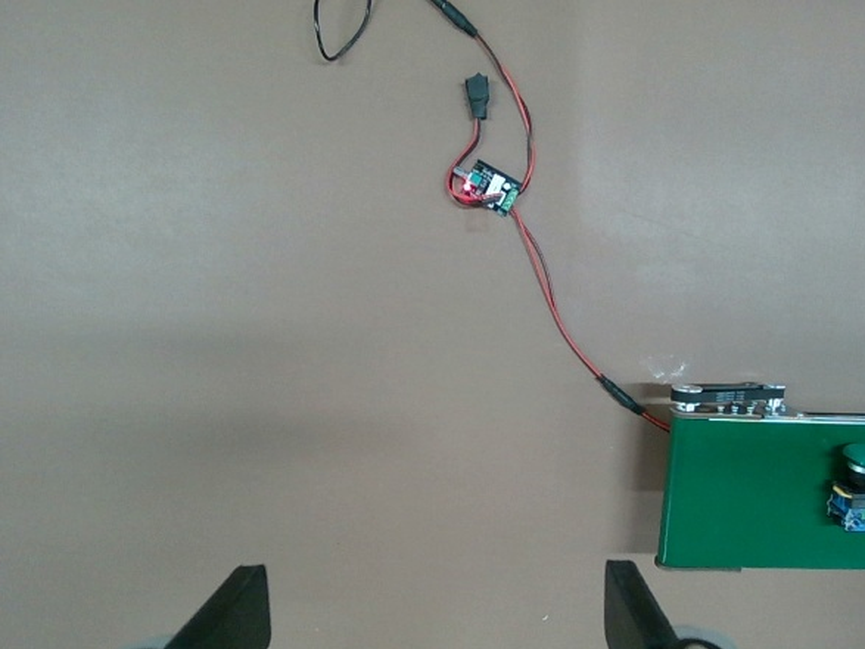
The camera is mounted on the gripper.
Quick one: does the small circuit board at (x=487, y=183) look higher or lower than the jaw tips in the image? higher
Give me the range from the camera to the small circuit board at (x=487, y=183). 21 in
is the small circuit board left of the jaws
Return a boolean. false
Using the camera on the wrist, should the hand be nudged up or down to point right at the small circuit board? up
